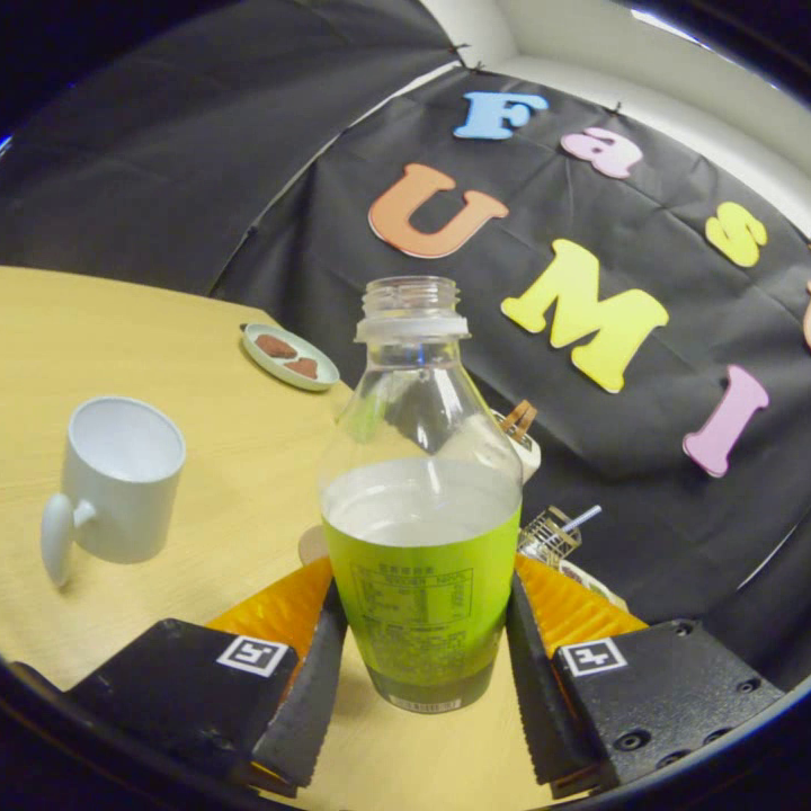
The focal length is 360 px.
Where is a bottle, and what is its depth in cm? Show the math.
Pixel: (422, 463)
Opposite edges: (320, 487), (519, 501)
Apparent size = √((519 - 320)² + (501 - 487)²) = 199 px
True size ≈ 5.8 cm
Distance = focal length · true size / apparent size = 360 · 5.8 / 199 = 10.5 cm
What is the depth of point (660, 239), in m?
0.681
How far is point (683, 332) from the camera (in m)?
0.685
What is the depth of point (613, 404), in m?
0.729
